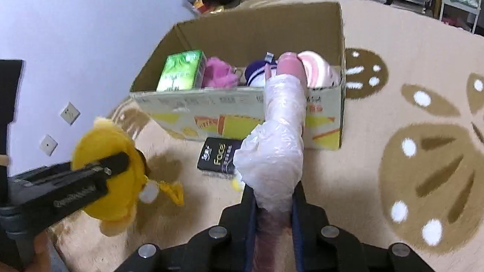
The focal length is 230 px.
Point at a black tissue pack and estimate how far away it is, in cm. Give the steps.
Location: (219, 159)
Endpoints: (215, 174), (222, 137)
Size in the image = √((222 − 215)² + (174 − 137)²) = 38 px
Real size ≈ 4.6 cm
Depth = focal length × real size / size in the image = 230 × 4.6 / 38 = 27.8 cm
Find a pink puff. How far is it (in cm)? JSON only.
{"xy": [219, 74], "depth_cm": 30.4}
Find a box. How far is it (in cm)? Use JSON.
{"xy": [236, 105], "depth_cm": 21.6}
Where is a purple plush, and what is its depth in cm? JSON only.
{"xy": [257, 71], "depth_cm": 29.4}
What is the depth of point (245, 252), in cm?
6.7
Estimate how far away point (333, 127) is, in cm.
22.1
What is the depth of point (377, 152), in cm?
24.5
